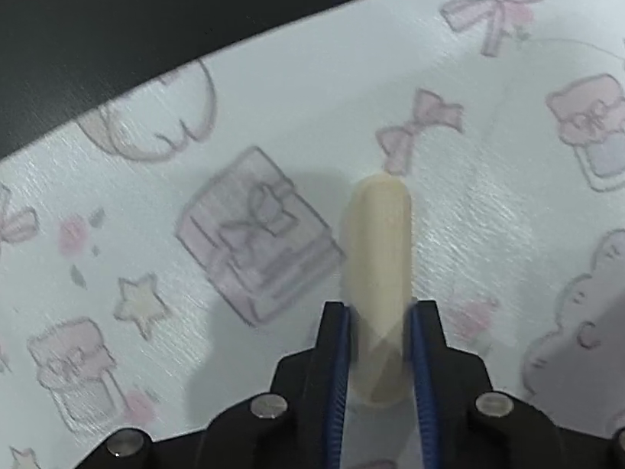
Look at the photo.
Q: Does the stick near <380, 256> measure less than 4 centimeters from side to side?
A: yes
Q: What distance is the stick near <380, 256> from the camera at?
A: 12.6 centimeters from the camera.
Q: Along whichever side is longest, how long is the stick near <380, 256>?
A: Roughly 6.6 centimeters.
